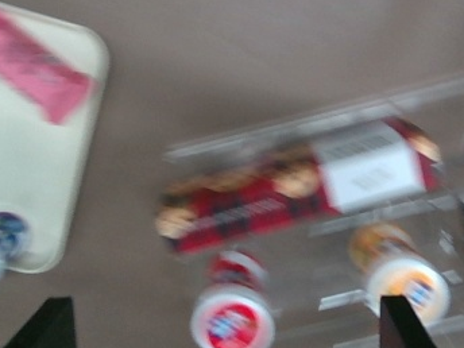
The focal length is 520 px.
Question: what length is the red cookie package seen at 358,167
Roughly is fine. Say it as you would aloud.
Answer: Twenty-four centimetres.

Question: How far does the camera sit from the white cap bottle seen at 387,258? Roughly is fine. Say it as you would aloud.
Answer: Forty centimetres.

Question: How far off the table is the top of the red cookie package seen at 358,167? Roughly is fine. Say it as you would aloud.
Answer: Eleven centimetres.

